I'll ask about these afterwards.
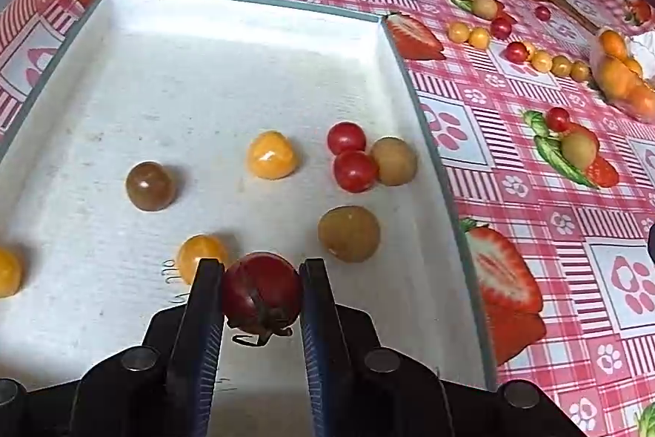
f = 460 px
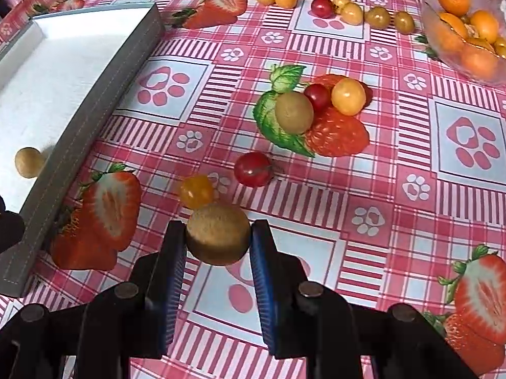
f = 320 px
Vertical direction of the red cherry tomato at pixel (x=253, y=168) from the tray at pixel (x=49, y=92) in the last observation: down
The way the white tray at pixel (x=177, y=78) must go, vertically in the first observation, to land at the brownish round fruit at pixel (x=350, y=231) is down.
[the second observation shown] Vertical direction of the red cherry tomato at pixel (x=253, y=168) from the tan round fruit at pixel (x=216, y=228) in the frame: up
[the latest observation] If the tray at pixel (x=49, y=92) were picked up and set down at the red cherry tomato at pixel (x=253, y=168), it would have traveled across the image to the right.
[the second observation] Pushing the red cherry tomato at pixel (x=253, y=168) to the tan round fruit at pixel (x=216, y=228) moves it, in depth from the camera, closer
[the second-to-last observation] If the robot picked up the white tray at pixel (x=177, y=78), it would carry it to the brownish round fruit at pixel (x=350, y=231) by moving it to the right in the frame.
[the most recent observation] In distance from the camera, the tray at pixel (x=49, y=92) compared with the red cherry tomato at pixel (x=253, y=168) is farther.
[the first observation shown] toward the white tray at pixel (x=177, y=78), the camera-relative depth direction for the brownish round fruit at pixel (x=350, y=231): farther
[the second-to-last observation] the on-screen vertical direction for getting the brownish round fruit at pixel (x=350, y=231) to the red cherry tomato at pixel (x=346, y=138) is up
